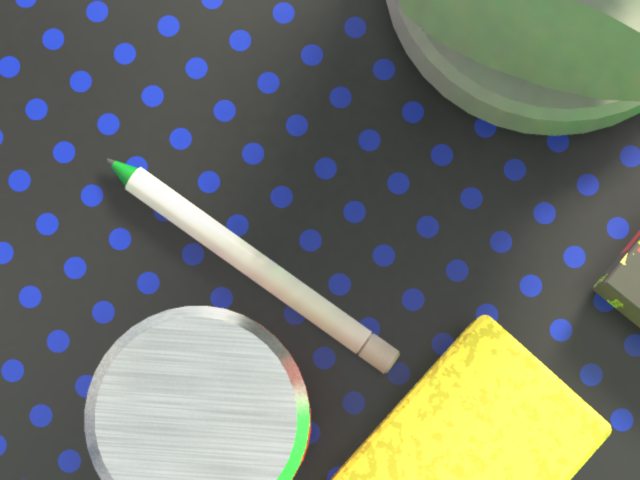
**Question:** Give me the depth of the pen near [256, 266]. Roughly is fine.
**Answer:** Somewhere near 0.58 metres.

**Question:** What's the depth of the can near [197, 401] in this frame? Roughly is fine.
**Answer:** That's 0.47 metres.

**Question:** Point [173, 396] further away than point [553, 384]?
**Answer:** No

**Question:** which one closer to camera, point [111, 391] or point [552, 286]?
**Answer:** Point [111, 391], I think.

**Question:** What's the depth to point [587, 113]? Roughly is fine.
**Answer:** I'd say 0.56 metres.

**Question:** In this picture, how far from the camera is point [234, 277]? Roughly is fine.
**Answer:** That's 0.59 metres.

**Question:** What's the distance to point [119, 63] from the camera position? Roughly is fine.
**Answer:** Approximately 0.60 metres.

